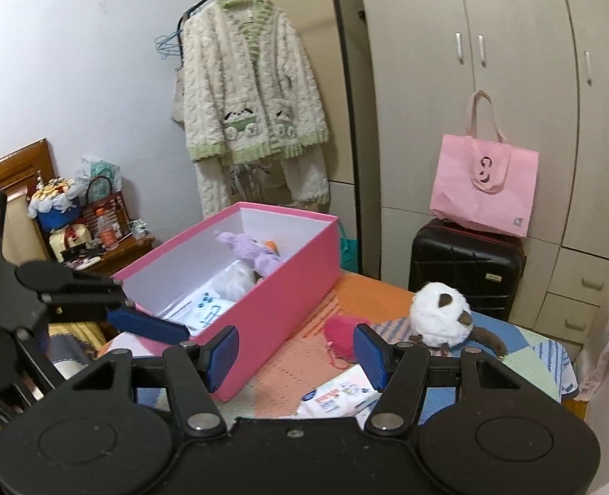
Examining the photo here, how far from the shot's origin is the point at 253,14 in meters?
0.917

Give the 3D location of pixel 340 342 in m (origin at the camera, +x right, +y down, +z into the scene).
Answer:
(0.043, 0.110, 0.348)

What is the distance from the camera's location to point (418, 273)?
0.938m

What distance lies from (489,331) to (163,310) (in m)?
0.477

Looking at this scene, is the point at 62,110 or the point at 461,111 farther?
the point at 62,110

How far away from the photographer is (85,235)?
1088mm

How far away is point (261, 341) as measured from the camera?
350mm

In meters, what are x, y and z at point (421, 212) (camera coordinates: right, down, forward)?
(0.428, -0.130, 1.074)

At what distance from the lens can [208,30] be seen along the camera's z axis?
83.9cm

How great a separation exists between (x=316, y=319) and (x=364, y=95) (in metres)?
1.113

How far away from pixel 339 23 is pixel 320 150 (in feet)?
2.107

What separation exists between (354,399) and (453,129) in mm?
907

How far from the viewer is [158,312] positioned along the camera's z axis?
0.441 metres

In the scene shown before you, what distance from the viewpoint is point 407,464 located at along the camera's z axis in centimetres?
4.2

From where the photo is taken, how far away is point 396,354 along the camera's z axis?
102mm

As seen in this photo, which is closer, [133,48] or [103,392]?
[103,392]

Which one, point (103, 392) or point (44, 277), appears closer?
point (103, 392)

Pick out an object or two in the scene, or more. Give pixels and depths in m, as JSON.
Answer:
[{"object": "white printed pack", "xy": [207, 311], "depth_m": 0.423}, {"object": "cream cardigan", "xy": [250, 103], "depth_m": 0.999}]
